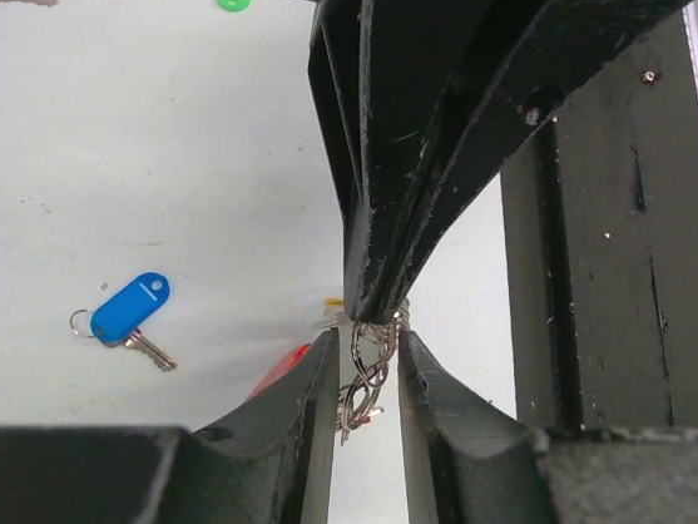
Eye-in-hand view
depth to the surface at (30, 115):
31.3 cm
Euclidean distance the surface at (30, 115) to the surface at (657, 298):
41.9 cm
range to the surface at (676, 376):
30.3 cm
